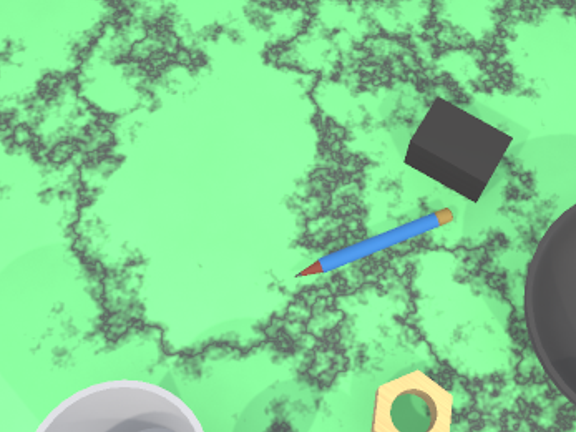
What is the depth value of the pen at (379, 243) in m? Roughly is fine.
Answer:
0.40
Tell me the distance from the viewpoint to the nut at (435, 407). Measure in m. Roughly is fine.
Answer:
0.36
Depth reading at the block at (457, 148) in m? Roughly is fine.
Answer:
0.40
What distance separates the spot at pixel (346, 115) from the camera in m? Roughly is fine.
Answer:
0.44
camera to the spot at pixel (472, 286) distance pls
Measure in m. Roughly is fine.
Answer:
0.40
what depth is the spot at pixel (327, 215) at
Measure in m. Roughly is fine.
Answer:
0.42
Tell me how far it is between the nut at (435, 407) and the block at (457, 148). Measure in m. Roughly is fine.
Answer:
0.14
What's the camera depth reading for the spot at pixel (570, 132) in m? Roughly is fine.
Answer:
0.43
